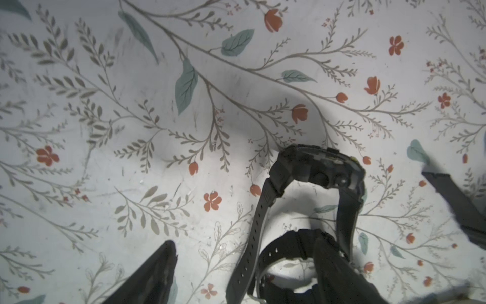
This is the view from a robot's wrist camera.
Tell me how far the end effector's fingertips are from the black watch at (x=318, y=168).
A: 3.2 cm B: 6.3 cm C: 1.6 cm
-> B
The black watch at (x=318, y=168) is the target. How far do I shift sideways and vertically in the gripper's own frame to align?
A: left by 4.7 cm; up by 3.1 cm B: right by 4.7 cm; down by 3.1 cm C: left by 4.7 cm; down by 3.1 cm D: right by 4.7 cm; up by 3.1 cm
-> D
